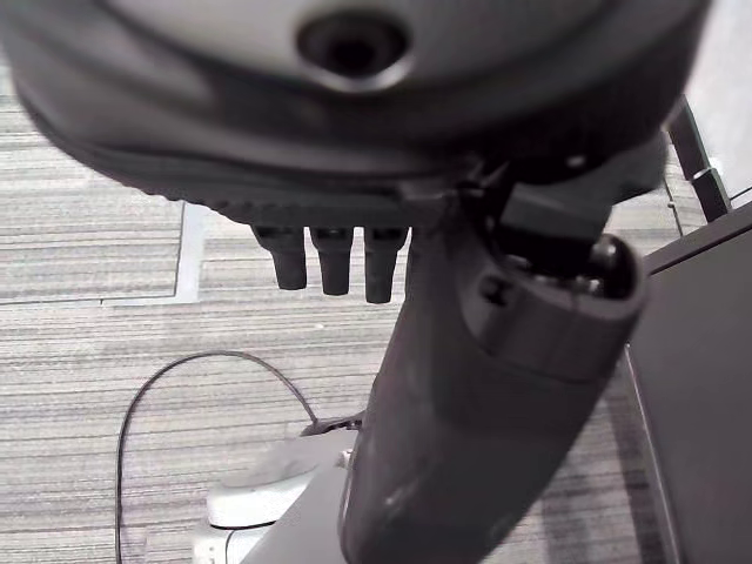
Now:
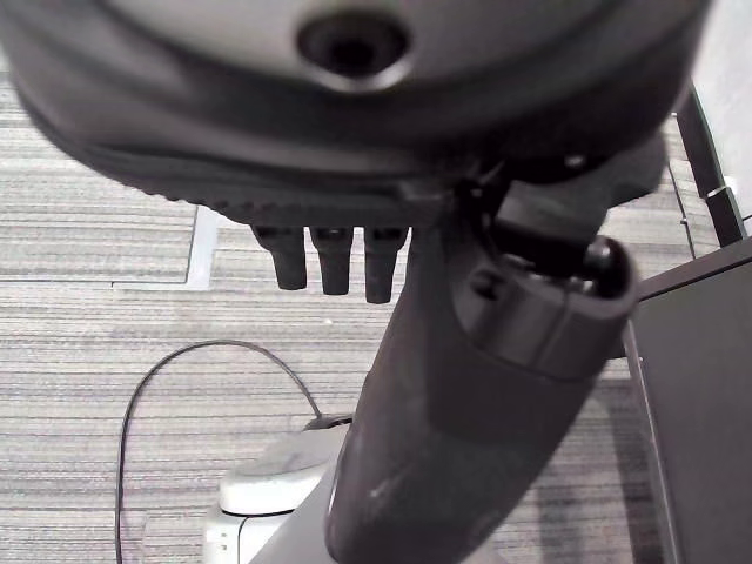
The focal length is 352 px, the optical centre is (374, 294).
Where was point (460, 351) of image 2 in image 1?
[467, 356]
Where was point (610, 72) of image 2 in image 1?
on the gripper
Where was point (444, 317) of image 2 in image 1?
[450, 321]
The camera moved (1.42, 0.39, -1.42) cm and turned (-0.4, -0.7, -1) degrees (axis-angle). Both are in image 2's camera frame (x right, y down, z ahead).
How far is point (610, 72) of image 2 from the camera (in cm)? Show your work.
Match in image 1: it moves with the camera, so can't triangulate
Depth by eye ≈ 4.2 cm
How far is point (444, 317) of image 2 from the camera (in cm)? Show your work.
Match in image 1: (450, 321)
Lens distortion: small
With the camera's turn undone = (450, 321) rotated by (0.4, 0.7, 1) degrees = (454, 320)
Parallax in x = 454 - 444 = 10 px
Pixels from centre = 454 - 374 = 80 px
Depth = (focal length * move right - pixels from centre * move ahead) / parallax = (352 * 1.42 - 80 * (-1.42)) / 10 = (499.84 - (-113.6)) / 10 = 613.44 / 10 = 61.3 cm
